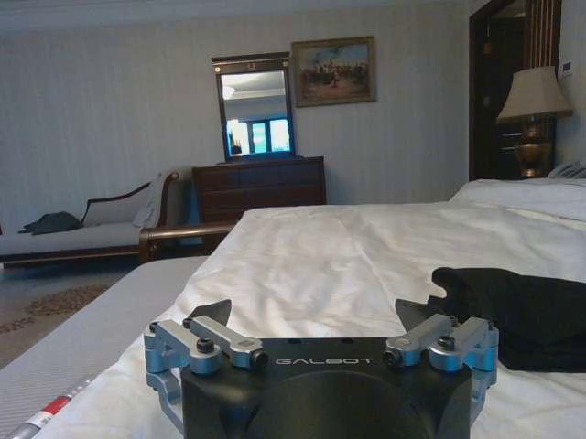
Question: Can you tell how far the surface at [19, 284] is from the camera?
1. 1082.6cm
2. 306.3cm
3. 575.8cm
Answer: 2. 306.3cm

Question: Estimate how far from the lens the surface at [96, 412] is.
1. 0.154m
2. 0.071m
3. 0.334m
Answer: 3. 0.334m

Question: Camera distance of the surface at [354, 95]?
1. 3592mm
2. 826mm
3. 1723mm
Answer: 1. 3592mm

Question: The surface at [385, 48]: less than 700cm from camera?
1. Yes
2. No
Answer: 1. Yes

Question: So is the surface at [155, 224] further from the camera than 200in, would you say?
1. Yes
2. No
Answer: 2. No

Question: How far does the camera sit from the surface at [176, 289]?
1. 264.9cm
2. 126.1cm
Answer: 2. 126.1cm

